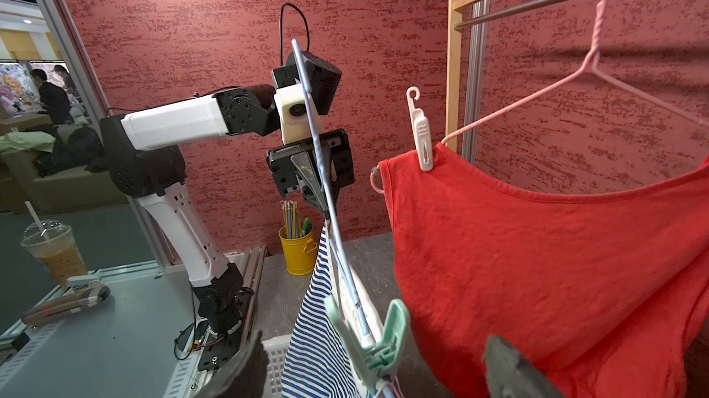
For the white clothespin at (423, 136), what's the left/right correction for the gripper?
A: right by 0.047 metres
B: left by 0.047 metres
A
Please estimate how far the white clothespin at (423, 136) lies ahead of the gripper tips along its pointing axis.
A: 0.083 metres
B: 0.129 metres
C: 0.053 metres
D: 0.200 metres
D
Looking through the gripper camera, what's the vertical distance between the gripper's aim line and the white clothespin at (423, 136)?
A: up by 0.022 metres
B: down by 0.022 metres
A
